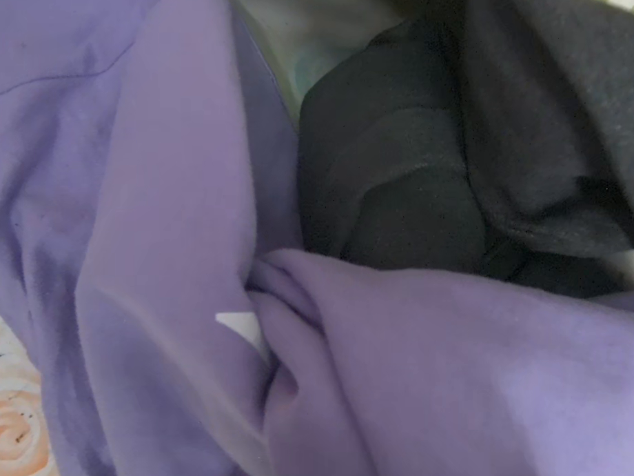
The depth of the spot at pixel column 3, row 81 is 17.3 centimetres.
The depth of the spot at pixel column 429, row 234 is 14.5 centimetres.
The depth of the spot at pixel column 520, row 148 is 12.7 centimetres.
